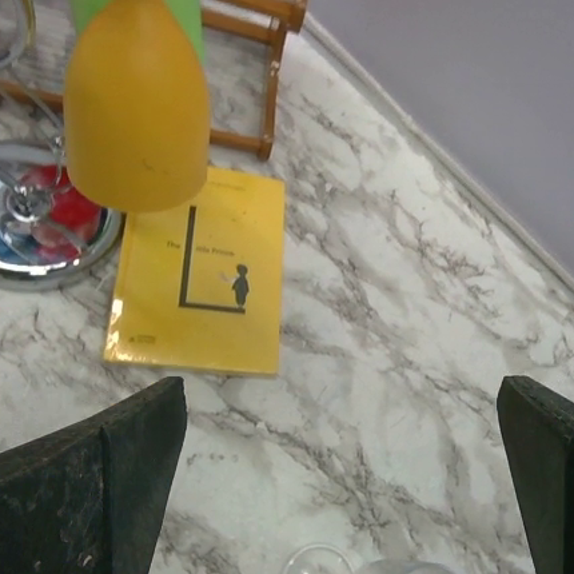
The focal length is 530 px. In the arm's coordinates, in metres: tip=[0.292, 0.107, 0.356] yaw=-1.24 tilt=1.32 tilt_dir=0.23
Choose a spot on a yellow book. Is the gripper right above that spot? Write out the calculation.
Yellow book: at (196, 303)
Going straight down, the gripper lands at: (211, 498)
Error right in the picture ≈ -0.033 m
Error up in the picture ≈ 0.169 m
Picture right, in the arm's axes = (cos(yaw), sin(yaw)) = (cos(-1.24), sin(-1.24)) = (0.325, -0.946)
Picture up, in the arm's axes = (-sin(yaw), cos(yaw)) = (0.946, 0.325)
Move = error right × picture right + error up × picture up = -0.033 × (0.325, -0.946) + 0.169 × (0.946, 0.325) = (0.149, 0.086) m
Goal = tip + move = (0.292, 0.107) + (0.149, 0.086) = (0.441, 0.193) m
Distance to move = √(0.149² + 0.086²) = 0.172 m
Lined up (within 0.02 m)? 0.172 ≥ 0.02, so no
